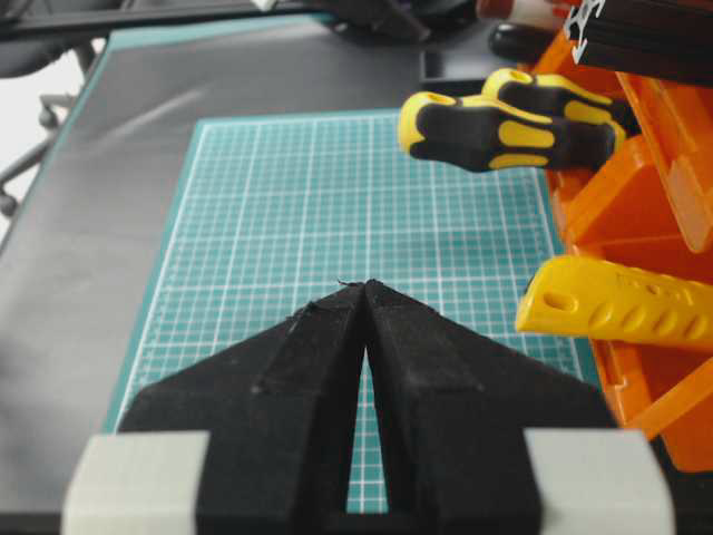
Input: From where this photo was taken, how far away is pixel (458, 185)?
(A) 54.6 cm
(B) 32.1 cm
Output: A
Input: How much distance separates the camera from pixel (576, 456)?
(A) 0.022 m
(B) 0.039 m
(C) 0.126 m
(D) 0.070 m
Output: D
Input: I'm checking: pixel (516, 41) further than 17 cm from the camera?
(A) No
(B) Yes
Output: B
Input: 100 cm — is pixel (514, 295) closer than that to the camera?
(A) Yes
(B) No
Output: A
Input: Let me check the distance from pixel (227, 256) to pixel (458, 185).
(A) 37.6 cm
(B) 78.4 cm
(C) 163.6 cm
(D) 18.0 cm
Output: D
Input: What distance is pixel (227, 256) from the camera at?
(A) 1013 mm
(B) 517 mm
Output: B
